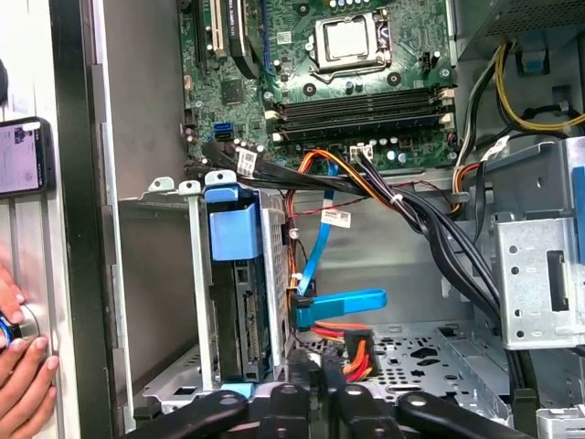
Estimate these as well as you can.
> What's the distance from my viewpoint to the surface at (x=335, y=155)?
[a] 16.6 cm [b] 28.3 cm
b
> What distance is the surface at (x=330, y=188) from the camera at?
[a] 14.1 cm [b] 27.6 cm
b
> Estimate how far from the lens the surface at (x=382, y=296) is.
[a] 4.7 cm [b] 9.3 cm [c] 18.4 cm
c
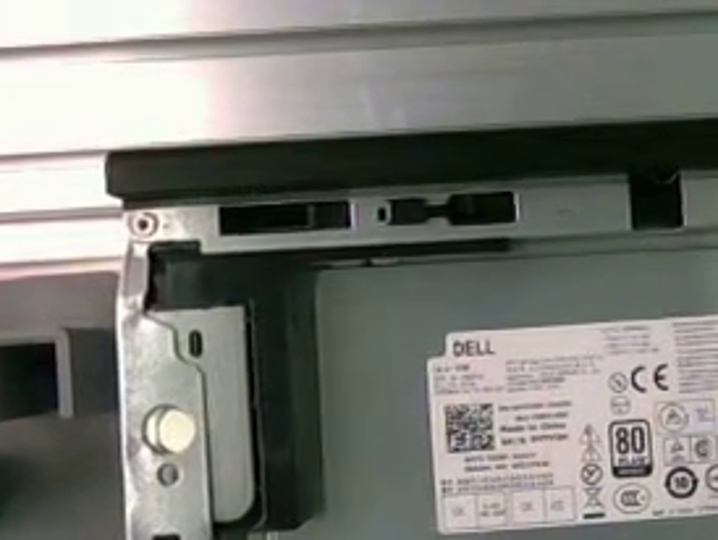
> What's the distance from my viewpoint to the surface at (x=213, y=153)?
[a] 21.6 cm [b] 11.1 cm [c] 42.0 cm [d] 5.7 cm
a
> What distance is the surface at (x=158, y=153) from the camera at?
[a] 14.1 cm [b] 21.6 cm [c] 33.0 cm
b
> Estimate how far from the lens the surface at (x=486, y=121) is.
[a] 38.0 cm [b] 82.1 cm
a
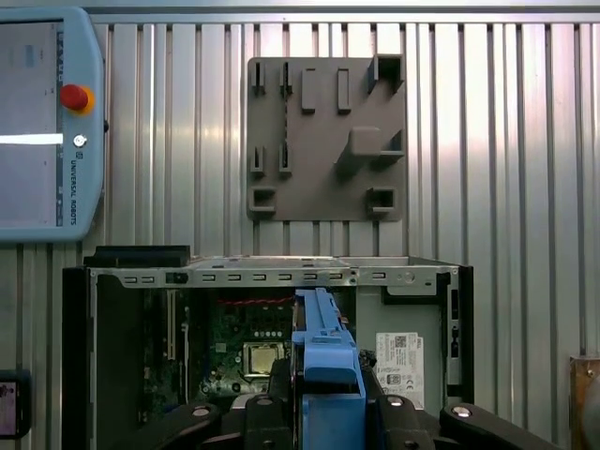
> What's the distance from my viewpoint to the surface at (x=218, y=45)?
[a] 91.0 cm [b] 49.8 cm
b
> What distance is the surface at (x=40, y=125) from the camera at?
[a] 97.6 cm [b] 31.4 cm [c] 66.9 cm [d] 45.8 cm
d
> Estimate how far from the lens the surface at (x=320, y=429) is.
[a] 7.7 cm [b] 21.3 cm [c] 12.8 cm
c
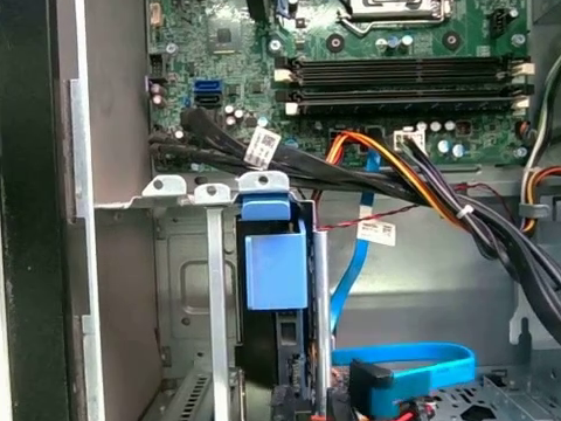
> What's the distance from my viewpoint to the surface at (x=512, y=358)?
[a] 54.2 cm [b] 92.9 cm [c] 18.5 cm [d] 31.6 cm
d
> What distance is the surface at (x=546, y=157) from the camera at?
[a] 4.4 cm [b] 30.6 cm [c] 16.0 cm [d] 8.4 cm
b
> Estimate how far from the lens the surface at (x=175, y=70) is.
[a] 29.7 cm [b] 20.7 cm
a
